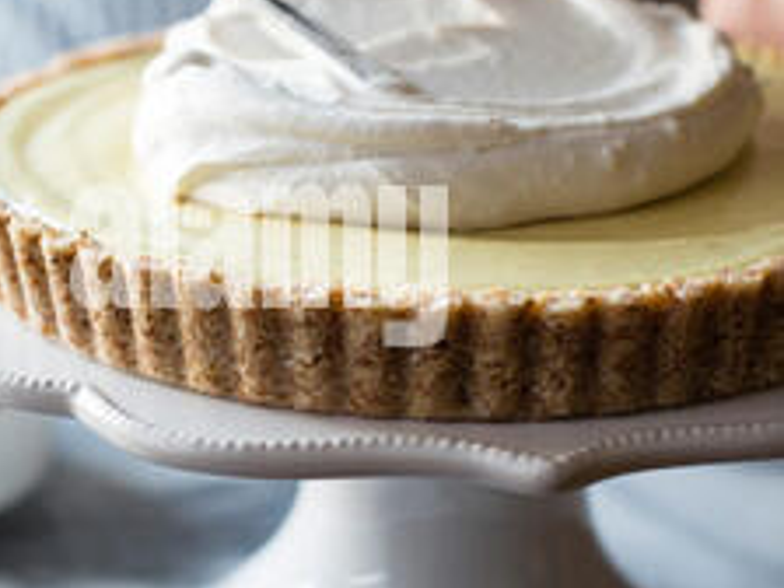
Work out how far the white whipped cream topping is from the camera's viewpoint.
Roughly 72.7 centimeters
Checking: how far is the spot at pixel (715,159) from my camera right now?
Roughly 75.9 centimeters
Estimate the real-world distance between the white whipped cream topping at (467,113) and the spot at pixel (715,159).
Roughly 7.4 centimeters
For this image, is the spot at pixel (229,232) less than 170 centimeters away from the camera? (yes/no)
Yes
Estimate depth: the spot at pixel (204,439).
Roughly 69.0 centimeters
